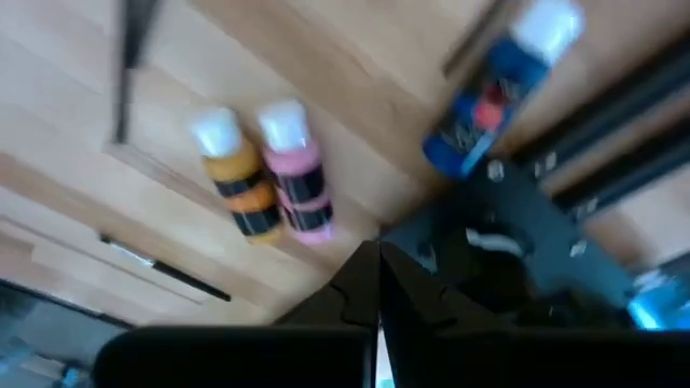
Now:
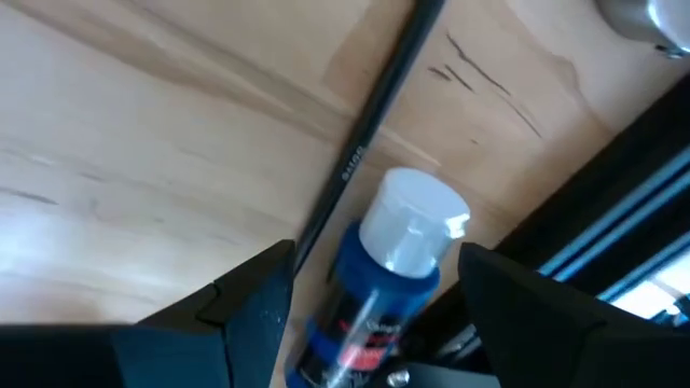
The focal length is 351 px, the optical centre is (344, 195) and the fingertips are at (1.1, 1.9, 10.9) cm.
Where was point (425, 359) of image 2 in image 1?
[517, 166]
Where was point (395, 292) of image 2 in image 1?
[520, 59]
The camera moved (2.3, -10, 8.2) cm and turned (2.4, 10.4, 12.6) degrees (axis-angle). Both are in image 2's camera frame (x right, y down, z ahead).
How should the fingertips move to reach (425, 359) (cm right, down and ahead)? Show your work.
Same point in image 1: (517, 166)
Lens distortion: small
Without the rotation = (517, 166) rotated by (-2.4, -10.4, -12.6) degrees = (436, 154)
Disparity in y = 154 - 359 = -205 px
Pixels from centre = 154 - 195 = -41 px
Depth = (focal length * move down - pixels from centre * move ahead) / disparity = (351 * (-10) - (-41) * 8.2) / (-205) = (-3510 - (-336.2)) / (-205) = -3173.8 / (-205) = 15.5 cm
Right of the camera = (x - centre x) * depth / focal length = (425 - 344) * 15.5 / 351 = 3.6 cm
Down from the camera = (y - centre y) * depth / focal length = (359 - 195) * 15.5 / 351 = 7.2 cm
Offset = (right, down, depth) - fingertips = (3.6, 7.2, 15.5) - (1.1, 1.9, 10.9) = (2.5, 5.3, 4.6) cm
Would closing now pinch that exact spot? no
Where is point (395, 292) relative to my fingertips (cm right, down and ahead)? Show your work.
Same point in image 1: (520, 59)
Lens distortion: small
Without the rotation = (520, 59) rotated by (-2.4, -10.4, -12.6) degrees = (416, 58)
Disparity in y = 58 - 292 = -234 px
Pixels from centre = 58 - 195 = -137 px
Depth = (focal length * move down - pixels from centre * move ahead) / disparity = (351 * (-10) - (-137) * 8.2) / (-234) = (-3510 - (-1123.4)) / (-234) = -2386.6 / (-234) = 10.2 cm
Right of the camera = (x - centre x) * depth / focal length = (395 - 344) * 10.2 / 351 = 1.5 cm
Down from the camera = (y - centre y) * depth / focal length = (292 - 195) * 10.2 / 351 = 2.8 cm
Offset = (right, down, depth) - fingertips = (1.5, 2.8, 10.2) - (1.1, 1.9, 10.9) = (0.4, 0.9, -0.7) cm
Would closing now pinch that exact spot? yes
